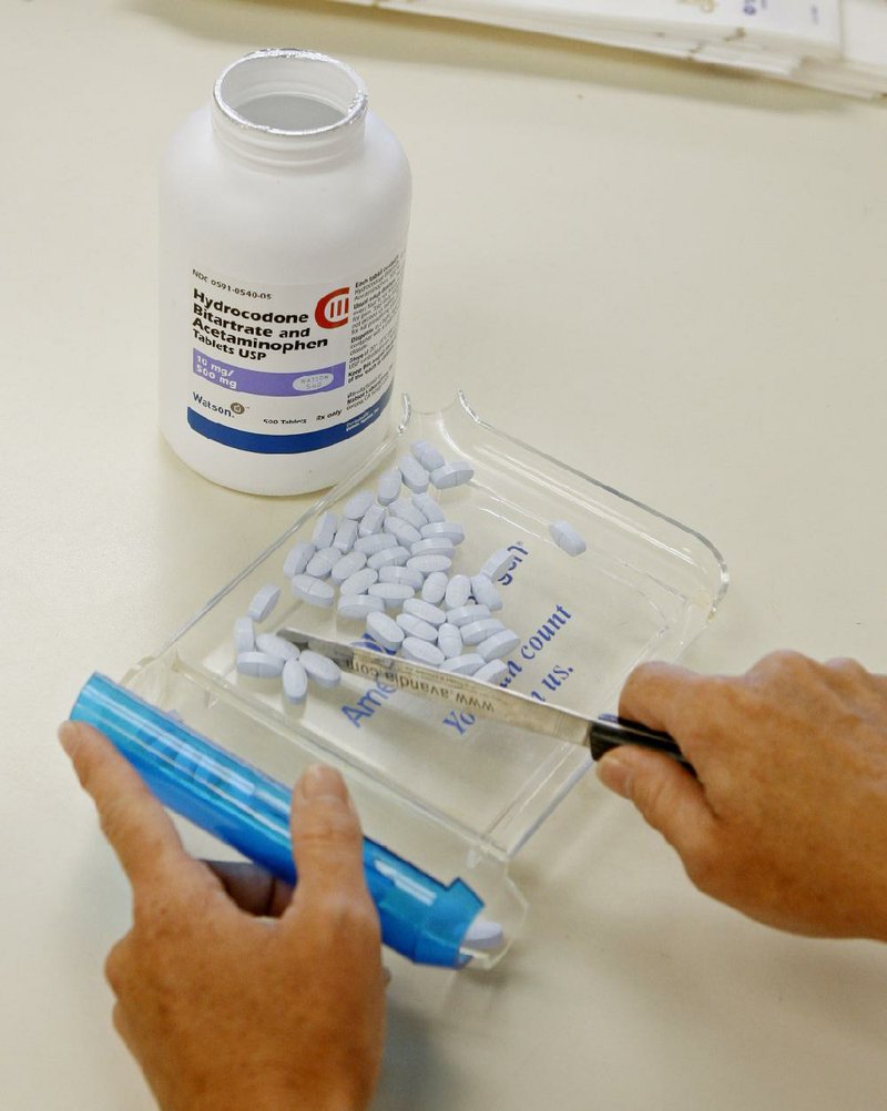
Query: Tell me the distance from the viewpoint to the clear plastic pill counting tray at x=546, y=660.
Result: 72.3 centimeters
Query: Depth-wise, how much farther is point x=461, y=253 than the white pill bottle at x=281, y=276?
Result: 19.3 centimeters
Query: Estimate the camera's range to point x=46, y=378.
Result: 78.7 centimeters
